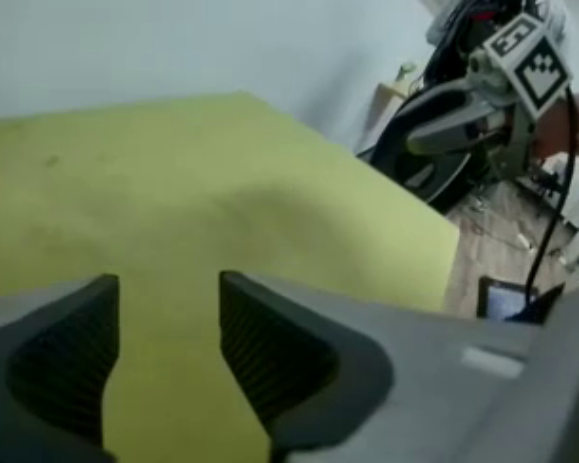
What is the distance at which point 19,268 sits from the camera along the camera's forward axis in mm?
186

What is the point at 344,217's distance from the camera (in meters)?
0.47

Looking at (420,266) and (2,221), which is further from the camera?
(420,266)

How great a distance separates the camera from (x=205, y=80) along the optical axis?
653 mm

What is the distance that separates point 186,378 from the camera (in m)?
0.22

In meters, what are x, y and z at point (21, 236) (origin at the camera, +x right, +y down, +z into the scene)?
(-0.248, 0.024, 0.201)

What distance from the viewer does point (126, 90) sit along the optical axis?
0.48 m

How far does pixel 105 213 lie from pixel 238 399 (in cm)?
22.5

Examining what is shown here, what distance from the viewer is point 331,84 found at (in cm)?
125.2

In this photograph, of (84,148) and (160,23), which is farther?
(160,23)

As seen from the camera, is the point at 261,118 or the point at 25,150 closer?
the point at 25,150

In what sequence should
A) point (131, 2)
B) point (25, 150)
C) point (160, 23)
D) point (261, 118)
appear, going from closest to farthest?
1. point (25, 150)
2. point (131, 2)
3. point (160, 23)
4. point (261, 118)

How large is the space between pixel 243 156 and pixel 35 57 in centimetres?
42.0

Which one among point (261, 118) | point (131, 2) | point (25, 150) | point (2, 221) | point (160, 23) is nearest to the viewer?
point (2, 221)

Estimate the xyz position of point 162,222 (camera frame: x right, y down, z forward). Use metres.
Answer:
(-0.139, -0.005, 0.305)

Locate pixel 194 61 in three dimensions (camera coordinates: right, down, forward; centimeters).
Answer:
(-20.6, -40.5, 58.1)

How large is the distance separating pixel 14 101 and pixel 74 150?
8.34 inches

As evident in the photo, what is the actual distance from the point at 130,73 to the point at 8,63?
255 millimetres

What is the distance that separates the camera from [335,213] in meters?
0.47

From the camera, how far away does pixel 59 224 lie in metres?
0.23

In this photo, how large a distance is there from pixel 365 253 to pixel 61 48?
0.60 meters

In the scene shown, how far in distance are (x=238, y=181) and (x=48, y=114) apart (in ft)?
1.11

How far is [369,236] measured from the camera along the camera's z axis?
1.520 ft
